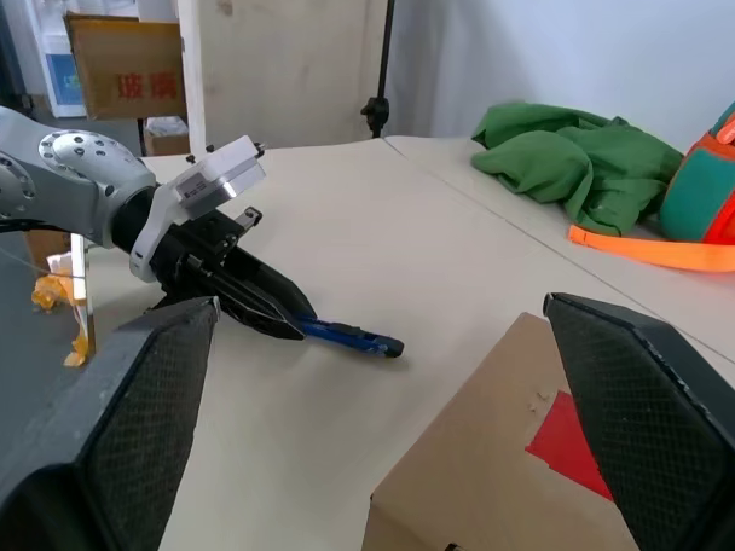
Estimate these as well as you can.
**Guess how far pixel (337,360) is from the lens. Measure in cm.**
The camera is 30.6 centimetres from pixel (337,360).

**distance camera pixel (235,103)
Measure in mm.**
Depth: 960 millimetres.

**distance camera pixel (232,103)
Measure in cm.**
Looks like 95.7 centimetres.

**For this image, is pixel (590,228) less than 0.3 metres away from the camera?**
no

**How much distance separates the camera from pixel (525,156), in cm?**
I'd estimate 61.2 centimetres.

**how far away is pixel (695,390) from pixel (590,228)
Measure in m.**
About 0.524 metres.

